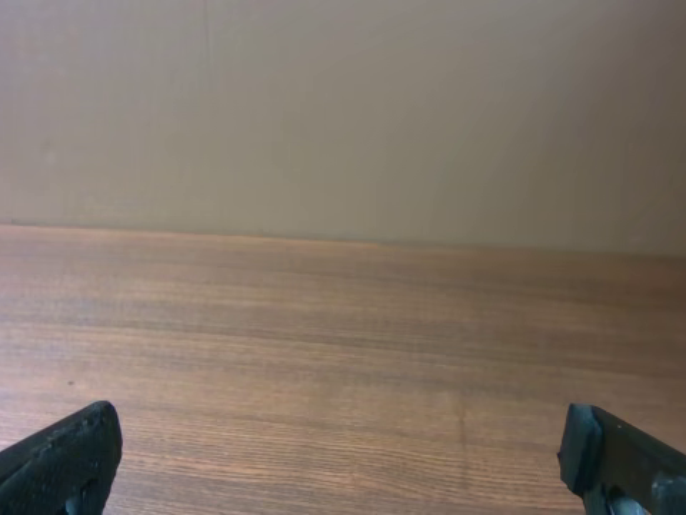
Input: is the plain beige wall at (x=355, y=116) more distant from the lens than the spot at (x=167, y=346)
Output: Yes.
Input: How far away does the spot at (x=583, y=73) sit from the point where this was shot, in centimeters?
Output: I'd estimate 52.3 centimeters.
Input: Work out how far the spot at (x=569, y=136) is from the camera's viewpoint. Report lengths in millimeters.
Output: Depth: 554 millimeters.
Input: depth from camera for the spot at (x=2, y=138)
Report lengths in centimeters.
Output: Roughly 62.3 centimeters from the viewpoint.
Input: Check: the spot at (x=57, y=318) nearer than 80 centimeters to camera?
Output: Yes.
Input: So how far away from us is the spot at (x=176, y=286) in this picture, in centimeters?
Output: 51.7 centimeters from the camera.
